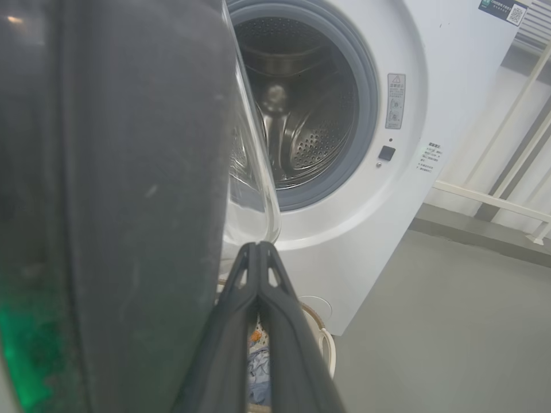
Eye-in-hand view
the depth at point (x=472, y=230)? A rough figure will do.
136 centimeters
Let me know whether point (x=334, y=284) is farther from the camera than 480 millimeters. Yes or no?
Yes
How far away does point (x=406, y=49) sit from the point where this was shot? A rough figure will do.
40 centimeters
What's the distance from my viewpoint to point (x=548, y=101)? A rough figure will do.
111 centimeters
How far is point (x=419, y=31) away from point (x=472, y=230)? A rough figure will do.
127 centimeters
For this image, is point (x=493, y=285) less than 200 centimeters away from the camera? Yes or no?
Yes
